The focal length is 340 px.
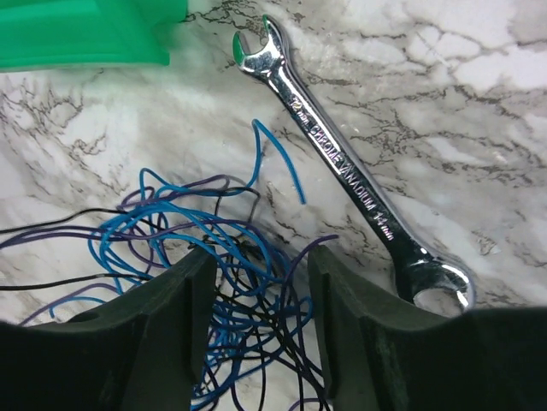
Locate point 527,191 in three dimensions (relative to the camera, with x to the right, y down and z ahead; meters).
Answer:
(0.090, -0.006, 0.118)

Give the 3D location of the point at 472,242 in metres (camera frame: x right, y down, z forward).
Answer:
(0.076, 0.014, 0.129)

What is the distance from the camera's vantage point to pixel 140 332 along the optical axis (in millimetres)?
66

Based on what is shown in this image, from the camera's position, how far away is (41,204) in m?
0.230

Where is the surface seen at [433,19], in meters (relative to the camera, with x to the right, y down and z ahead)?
(0.057, -0.068, 0.120)

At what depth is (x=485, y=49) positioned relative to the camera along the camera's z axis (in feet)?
0.380

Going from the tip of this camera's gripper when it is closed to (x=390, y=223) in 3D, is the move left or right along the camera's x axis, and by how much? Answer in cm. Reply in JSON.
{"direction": "right", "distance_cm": 5.3}

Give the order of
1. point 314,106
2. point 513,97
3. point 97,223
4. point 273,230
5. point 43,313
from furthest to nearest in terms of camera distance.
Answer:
point 43,313
point 97,223
point 273,230
point 314,106
point 513,97

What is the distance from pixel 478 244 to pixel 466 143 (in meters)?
0.039

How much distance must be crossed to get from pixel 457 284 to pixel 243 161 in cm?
10.6

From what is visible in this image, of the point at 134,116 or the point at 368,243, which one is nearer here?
the point at 368,243

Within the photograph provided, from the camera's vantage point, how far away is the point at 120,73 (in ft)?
0.595

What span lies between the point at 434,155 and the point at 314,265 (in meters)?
0.063

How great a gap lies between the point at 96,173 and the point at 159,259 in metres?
0.067

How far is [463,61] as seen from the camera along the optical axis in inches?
4.68

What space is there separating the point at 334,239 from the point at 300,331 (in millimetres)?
50

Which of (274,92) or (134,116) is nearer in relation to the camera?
(274,92)

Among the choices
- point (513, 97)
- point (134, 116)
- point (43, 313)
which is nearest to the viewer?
point (513, 97)

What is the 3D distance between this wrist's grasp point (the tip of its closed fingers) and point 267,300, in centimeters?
3.1

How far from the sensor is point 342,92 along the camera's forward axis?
0.138m

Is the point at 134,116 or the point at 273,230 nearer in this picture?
the point at 273,230

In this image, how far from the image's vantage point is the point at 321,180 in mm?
148

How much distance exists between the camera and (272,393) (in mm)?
181

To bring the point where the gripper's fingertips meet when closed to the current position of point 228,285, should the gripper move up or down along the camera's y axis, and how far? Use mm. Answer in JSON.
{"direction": "down", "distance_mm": 21}

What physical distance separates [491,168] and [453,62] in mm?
41

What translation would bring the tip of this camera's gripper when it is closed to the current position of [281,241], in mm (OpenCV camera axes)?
(9, -3, 13)

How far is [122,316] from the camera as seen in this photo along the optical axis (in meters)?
0.070
